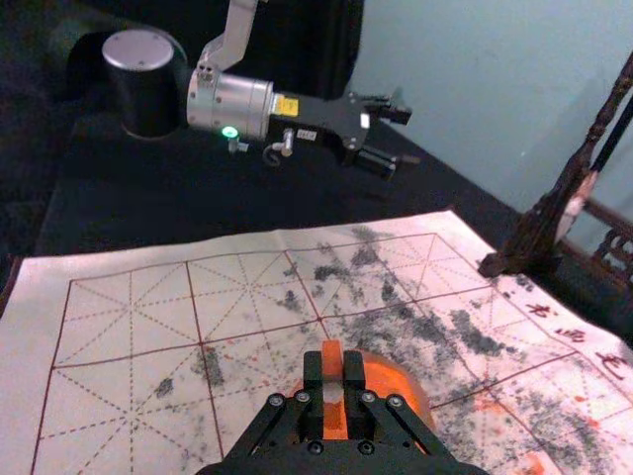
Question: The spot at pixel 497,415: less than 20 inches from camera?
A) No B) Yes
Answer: B)

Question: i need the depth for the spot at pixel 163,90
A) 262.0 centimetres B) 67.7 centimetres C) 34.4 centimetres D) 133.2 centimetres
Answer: C)

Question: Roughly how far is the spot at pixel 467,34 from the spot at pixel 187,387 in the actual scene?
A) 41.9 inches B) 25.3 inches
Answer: B)

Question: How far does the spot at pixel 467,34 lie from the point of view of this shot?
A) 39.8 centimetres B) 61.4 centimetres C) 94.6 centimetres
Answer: B)

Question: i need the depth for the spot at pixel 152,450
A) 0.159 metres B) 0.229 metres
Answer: B)

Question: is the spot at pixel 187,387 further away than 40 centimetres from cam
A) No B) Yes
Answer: A)

